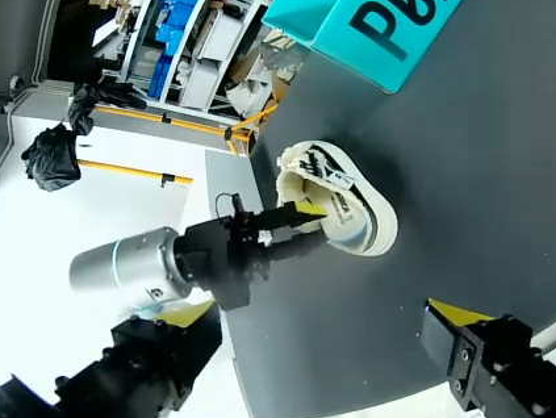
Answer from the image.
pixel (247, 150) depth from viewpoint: 244.9 cm
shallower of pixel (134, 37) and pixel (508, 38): Pixel (508, 38)
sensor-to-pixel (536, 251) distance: 16.8 cm
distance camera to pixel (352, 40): 28.0 cm
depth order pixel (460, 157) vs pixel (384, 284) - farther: Pixel (384, 284)
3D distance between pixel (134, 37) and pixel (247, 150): 145.3 cm
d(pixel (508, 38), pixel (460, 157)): 17.1 cm
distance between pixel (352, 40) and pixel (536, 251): 31.2 cm
